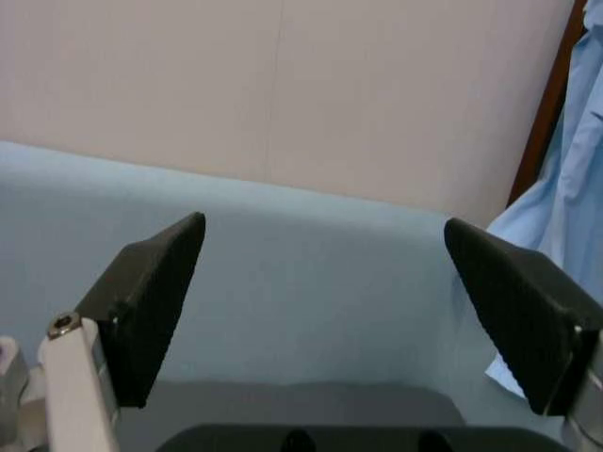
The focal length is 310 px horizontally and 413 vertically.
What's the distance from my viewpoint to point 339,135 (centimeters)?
about 75.3 cm
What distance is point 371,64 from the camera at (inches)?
about 29.0 in
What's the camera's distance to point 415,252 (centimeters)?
about 82.9 cm
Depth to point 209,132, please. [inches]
about 27.3 in
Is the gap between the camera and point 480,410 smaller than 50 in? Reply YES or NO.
YES
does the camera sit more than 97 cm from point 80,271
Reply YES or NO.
NO
